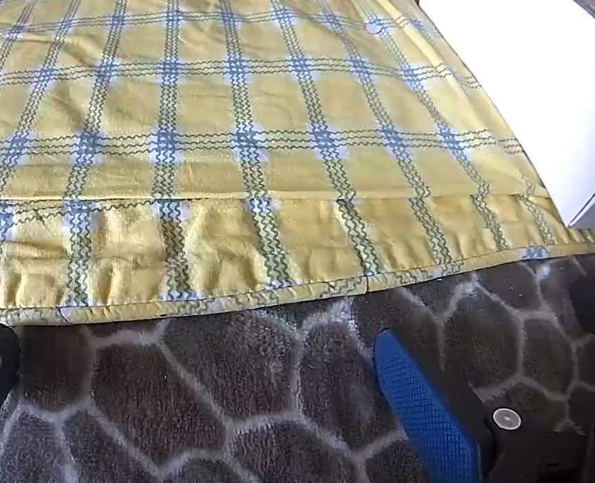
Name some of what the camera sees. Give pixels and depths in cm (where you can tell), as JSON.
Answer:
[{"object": "yellow plaid cloth", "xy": [164, 95], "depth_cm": 15.5}, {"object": "box", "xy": [560, 61]}]

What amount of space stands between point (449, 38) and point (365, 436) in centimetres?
21.6

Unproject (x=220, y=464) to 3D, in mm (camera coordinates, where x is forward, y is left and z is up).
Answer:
(93, 16, -56)

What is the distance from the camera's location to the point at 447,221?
0.481 feet

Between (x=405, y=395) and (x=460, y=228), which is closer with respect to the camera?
(x=405, y=395)

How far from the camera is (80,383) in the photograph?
0.10 metres

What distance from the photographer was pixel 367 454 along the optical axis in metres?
0.10

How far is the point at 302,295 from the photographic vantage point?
0.399 ft

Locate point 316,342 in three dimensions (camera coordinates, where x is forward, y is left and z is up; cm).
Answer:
(11.6, -0.6, -2.8)

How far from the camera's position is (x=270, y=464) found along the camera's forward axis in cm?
9.6

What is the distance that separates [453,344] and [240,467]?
0.07 metres

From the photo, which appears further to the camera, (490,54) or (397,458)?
(490,54)

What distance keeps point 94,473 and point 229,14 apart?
0.21 meters

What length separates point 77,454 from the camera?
3.36 inches

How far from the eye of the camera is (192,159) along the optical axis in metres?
0.14

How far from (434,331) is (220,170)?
8.7 cm

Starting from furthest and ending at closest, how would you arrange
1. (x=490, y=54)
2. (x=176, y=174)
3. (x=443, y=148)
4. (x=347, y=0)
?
(x=347, y=0), (x=490, y=54), (x=443, y=148), (x=176, y=174)

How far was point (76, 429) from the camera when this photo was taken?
0.291 feet
